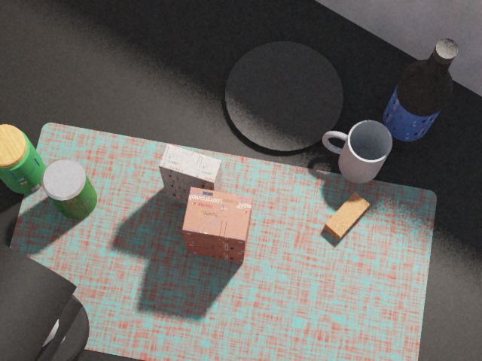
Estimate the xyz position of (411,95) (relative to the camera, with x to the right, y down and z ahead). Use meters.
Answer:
(0.247, -0.124, 1.191)

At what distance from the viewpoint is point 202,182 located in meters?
1.187

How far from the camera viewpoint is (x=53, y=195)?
1213 millimetres

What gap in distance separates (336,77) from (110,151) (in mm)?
399

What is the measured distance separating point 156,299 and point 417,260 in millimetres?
420

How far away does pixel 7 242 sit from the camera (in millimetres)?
1317

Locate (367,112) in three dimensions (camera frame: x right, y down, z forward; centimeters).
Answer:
(21.4, -11.5, 139.1)

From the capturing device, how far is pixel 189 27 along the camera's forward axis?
4.702ft

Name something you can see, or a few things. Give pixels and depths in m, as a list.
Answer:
- box (217,224): 1.165 m

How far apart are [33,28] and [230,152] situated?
409mm

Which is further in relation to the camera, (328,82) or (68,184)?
(328,82)

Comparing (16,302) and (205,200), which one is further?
(205,200)

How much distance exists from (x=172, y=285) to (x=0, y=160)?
1.072 ft

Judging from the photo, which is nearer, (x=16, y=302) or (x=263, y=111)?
(x=16, y=302)

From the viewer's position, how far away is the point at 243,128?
1.365m

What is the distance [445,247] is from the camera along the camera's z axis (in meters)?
1.325

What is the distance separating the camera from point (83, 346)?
1.249 m

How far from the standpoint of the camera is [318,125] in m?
1.371
